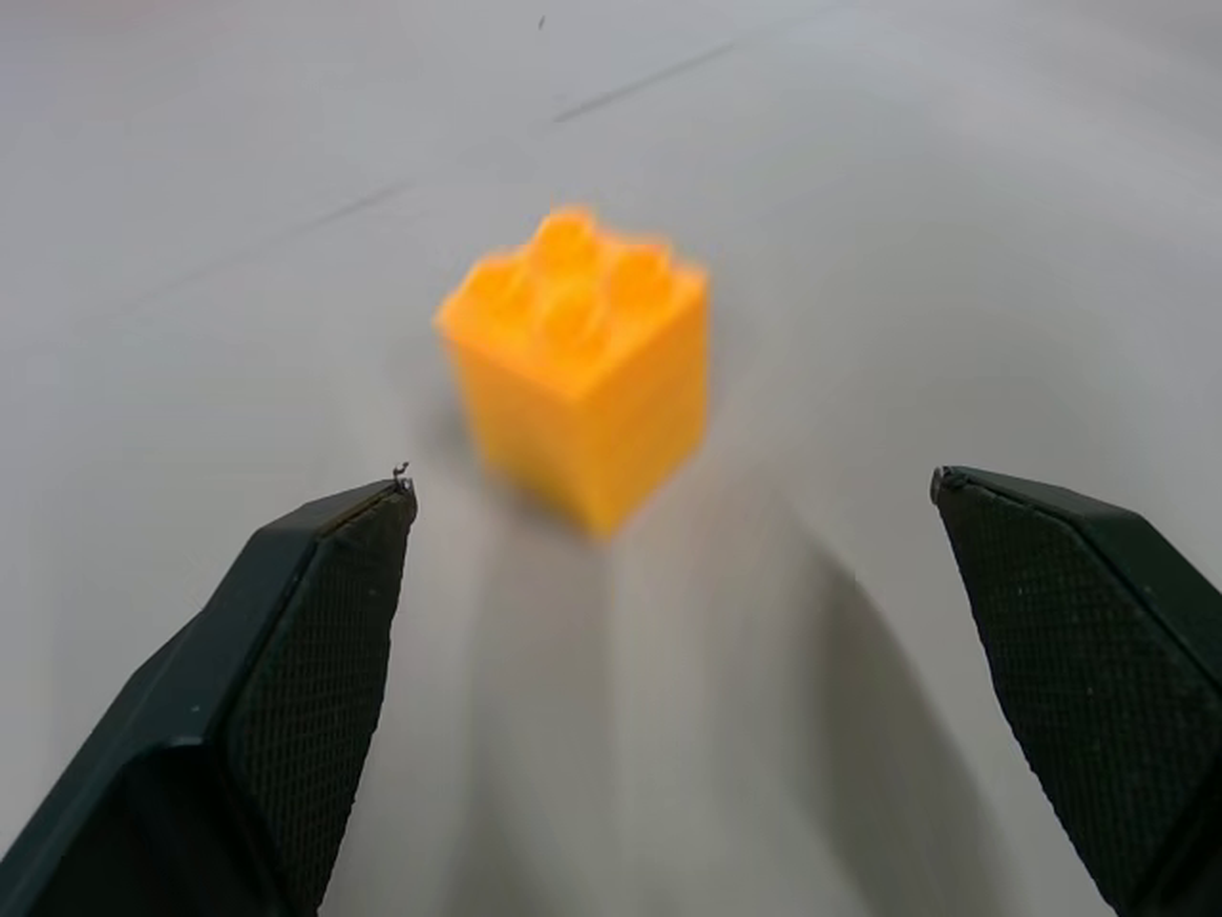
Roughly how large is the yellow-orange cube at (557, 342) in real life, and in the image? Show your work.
True size ≈ 5.0 cm
Opposite edges: (464, 281), (701, 438)
Size in pixels = √((701 - 464)² + (438 - 281)²) = 284 px
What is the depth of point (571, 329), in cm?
11.0
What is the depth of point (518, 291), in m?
0.115
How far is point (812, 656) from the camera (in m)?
0.116
